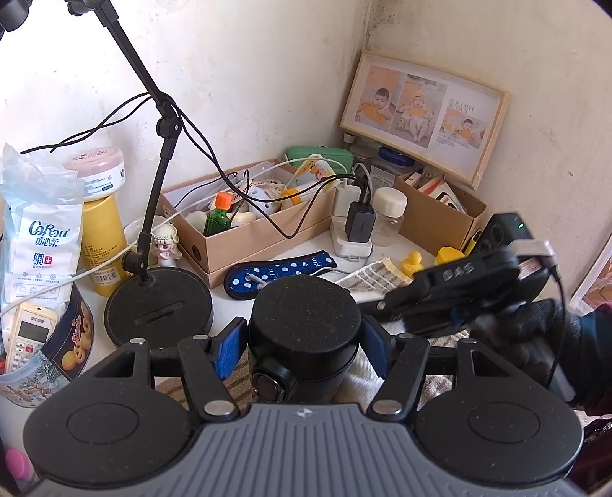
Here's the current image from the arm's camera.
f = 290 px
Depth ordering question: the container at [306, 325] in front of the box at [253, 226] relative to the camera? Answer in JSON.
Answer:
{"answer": true}
